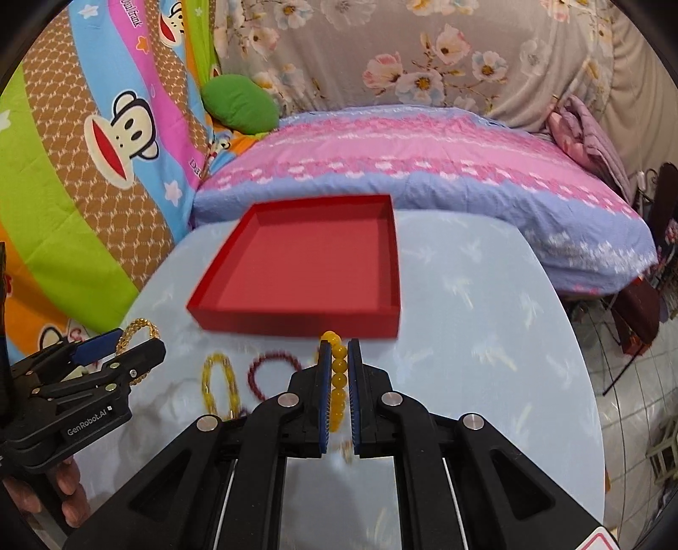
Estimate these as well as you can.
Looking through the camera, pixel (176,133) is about 18.9 inches away.
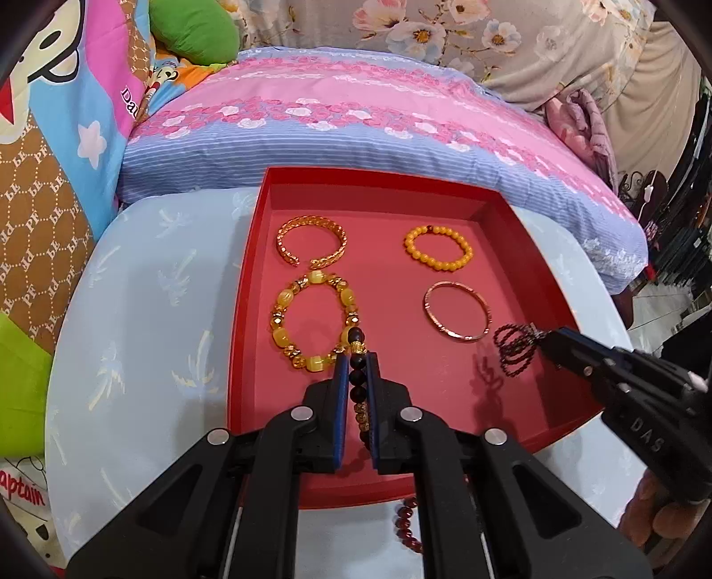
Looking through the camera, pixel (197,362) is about 6.3 inches away.
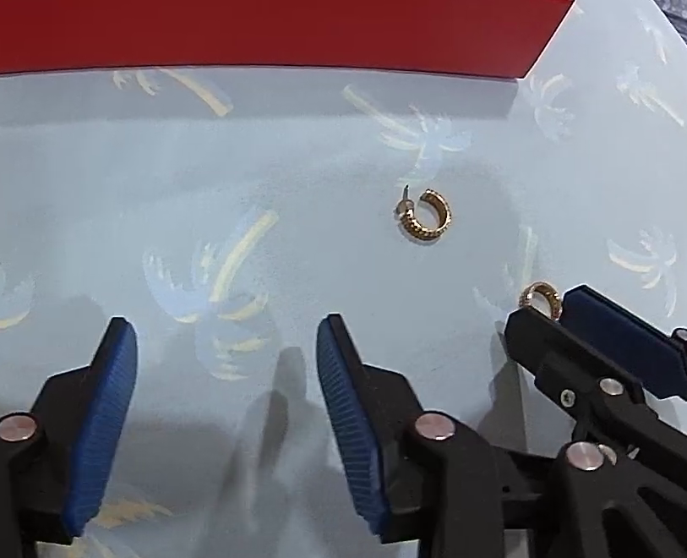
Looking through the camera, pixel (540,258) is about 7.5 inches away.
